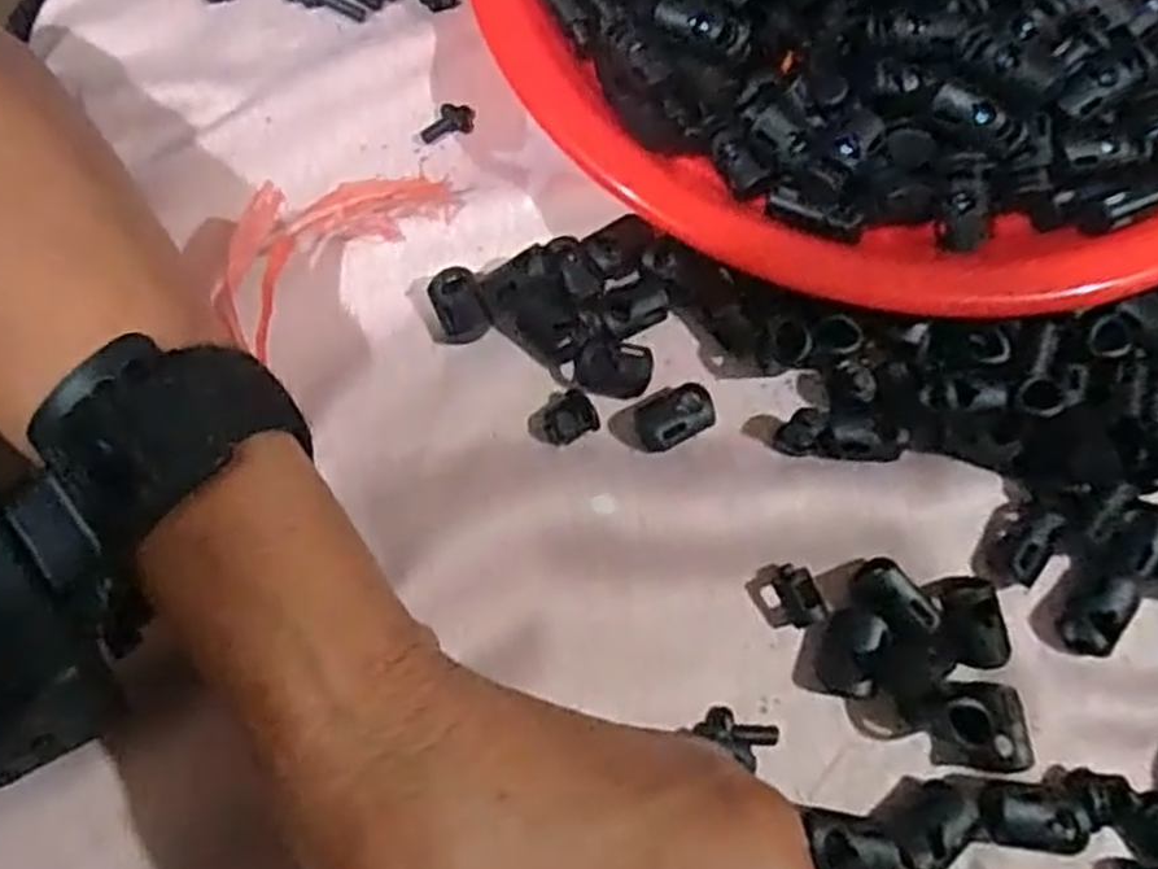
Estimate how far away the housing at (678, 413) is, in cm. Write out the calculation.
Endpoints: (633, 436), (712, 400)
True span ~ 2.3 cm
Span in pixels = sqrt((712 - 633)**2 + (436 - 400)**2) = 87 px
Focal length ~ 960 px
Distance from the camera = focal length * true span / span in pixels = 960 * 2.3 / 87 = 25.4 cm
